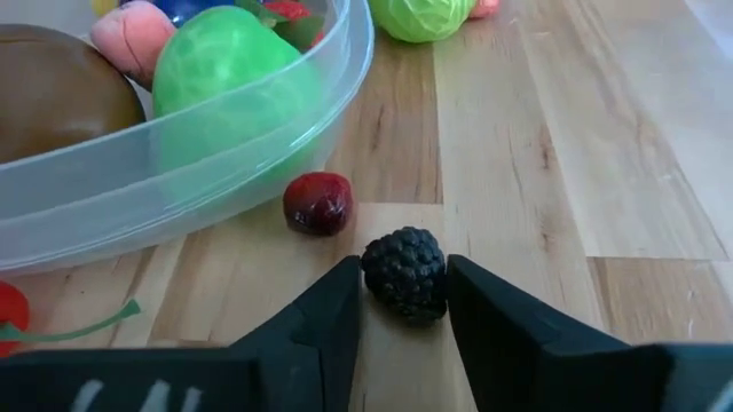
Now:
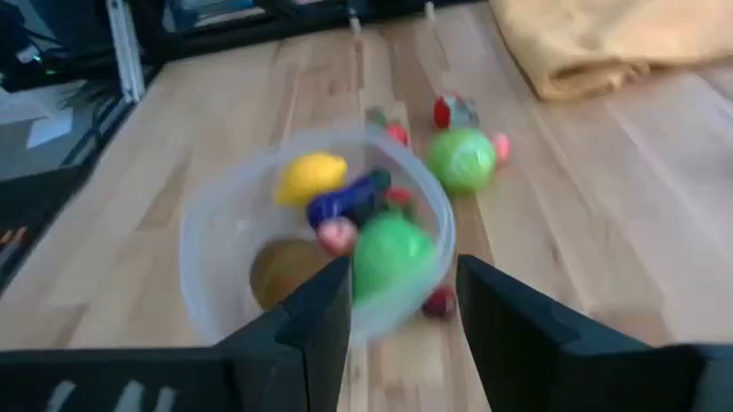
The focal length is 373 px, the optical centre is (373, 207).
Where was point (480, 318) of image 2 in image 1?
on the gripper
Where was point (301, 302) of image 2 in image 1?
on the gripper
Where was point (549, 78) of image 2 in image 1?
out of view
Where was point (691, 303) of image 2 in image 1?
out of view
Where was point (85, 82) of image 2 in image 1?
out of view
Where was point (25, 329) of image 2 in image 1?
out of view
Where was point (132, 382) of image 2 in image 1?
on the gripper
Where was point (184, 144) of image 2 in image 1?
out of view
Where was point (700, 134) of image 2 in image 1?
out of view
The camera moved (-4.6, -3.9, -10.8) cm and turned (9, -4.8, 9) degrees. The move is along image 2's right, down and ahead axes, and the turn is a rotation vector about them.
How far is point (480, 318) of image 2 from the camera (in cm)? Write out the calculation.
Same point in image 1: it moves with the camera, so can't triangulate
Depth by eye ~ 8.7 cm
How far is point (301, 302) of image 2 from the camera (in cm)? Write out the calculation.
Same point in image 1: it moves with the camera, so can't triangulate
Depth by eye ~ 7.4 cm
